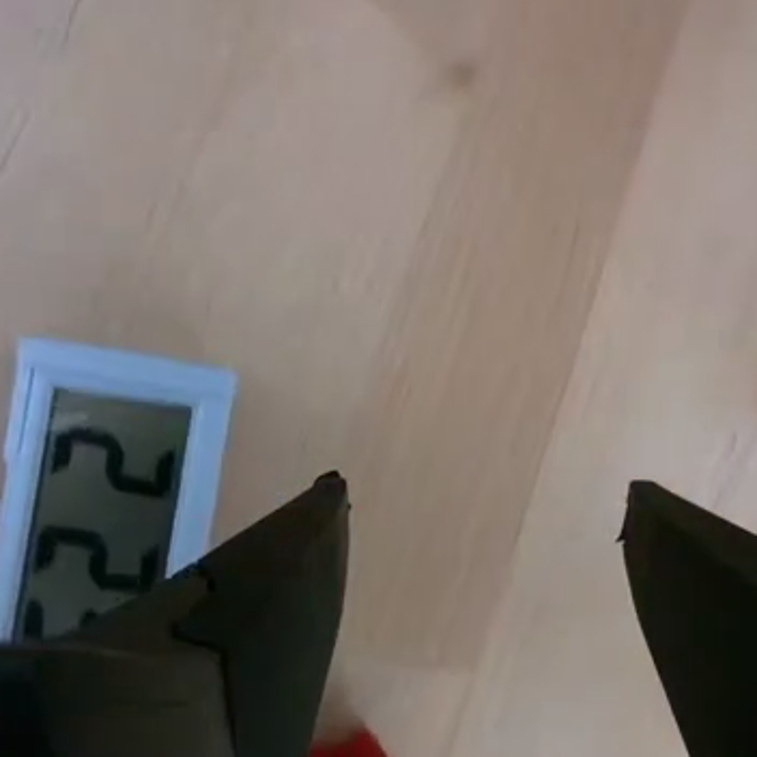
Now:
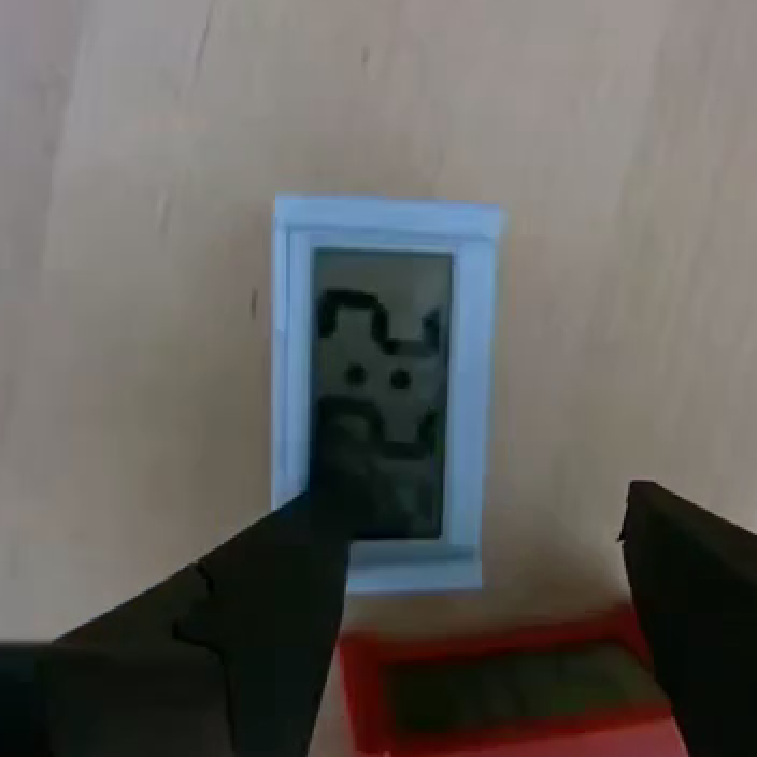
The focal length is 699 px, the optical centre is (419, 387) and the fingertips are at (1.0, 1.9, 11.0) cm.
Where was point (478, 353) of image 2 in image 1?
[204, 498]
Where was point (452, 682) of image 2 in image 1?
out of view
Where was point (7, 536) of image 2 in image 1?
out of view
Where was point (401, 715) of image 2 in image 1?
out of view
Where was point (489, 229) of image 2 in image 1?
[225, 389]
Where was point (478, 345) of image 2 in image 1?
[205, 490]
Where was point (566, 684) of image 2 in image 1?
out of view
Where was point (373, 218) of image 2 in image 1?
[116, 369]
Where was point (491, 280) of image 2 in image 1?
[223, 434]
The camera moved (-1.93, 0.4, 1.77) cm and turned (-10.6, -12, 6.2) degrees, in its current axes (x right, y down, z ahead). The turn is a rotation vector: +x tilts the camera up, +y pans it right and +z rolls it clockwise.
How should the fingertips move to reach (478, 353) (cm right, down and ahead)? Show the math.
In image 1: (204, 498)
Lens distortion: small
Without the rotation = (204, 498) rotated by (10.6, 12, -6.2) degrees = (364, 379)
Shift in x = 364 - 478 = -114 px
Pixels from centre = 364 - 419 = -55 px
Depth = (focal length * move right - pixels from centre * move ahead) / shift = (699 * (-1.93) - (-55) * 1.77) / (-114) = (-1349.07 - (-97.35)) / (-114) = -1251.72 / (-114) = 11.0 cm
Right of the camera = (x - centre x) * depth / focal length = (478 - 419) * 11.0 / 699 = 0.9 cm
Down from the camera = (y - centre y) * depth / focal length = (353 - 387) * 11.0 / 699 = -0.5 cm
From the fingertips = (right, down, depth) - fingertips = (0.9, -0.5, 11.0) - (1.0, 1.9, 11.0) = (-0.1, -2.4, 0.0) cm
Between the fingers? no
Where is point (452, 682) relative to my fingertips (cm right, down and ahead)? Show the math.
In image 1: out of view, so can't triangulate
Estimated depth ~ 12.3 cm
Right of the camera = (x - centre x) * depth / focal length = (452 - 419) * 12.3 / 699 = 0.6 cm
Down from the camera = (y - centre y) * depth / focal length = (682 - 387) * 12.3 / 699 = 5.2 cm
From the fingertips = (right, down, depth) - fingertips = (0.6, 5.2, 12.3) - (1.0, 1.9, 11.0) = (-0.4, 3.3, 1.3) cm
Between the fingers? no
